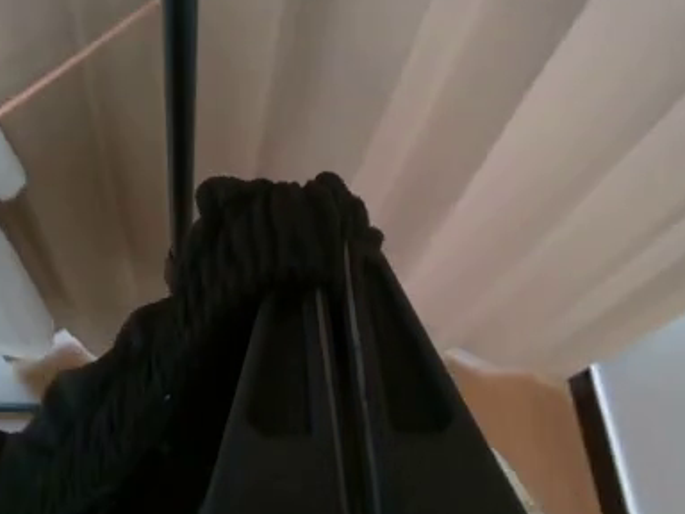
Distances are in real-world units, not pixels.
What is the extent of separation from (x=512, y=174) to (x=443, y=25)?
0.853 feet

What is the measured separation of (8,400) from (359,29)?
3.490 feet

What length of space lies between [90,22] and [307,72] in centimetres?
23.8

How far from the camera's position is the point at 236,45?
609 millimetres

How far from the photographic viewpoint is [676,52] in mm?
633

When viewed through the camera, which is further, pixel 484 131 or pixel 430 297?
pixel 430 297

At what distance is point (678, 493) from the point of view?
1173 millimetres

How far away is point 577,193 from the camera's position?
2.788 feet

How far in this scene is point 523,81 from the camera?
2.076ft

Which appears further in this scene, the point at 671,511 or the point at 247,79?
the point at 671,511

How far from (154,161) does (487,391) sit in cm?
107.9

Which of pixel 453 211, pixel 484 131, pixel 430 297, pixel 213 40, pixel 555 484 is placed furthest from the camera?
pixel 555 484

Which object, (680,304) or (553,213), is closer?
(553,213)

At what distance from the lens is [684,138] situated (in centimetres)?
76.8

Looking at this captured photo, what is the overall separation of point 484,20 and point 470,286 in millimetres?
589

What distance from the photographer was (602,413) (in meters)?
1.416

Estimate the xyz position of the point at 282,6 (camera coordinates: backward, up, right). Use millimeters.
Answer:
(-587, 253, -62)

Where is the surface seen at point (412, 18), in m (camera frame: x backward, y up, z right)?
(-0.556, 0.223, 0.064)

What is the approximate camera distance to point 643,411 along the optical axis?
1.292 meters

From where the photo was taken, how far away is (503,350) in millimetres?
1426

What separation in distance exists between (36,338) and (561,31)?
840mm

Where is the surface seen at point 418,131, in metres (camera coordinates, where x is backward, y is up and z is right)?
(-0.721, 0.153, 0.089)

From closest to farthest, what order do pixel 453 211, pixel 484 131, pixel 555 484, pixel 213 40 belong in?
pixel 213 40 → pixel 484 131 → pixel 453 211 → pixel 555 484
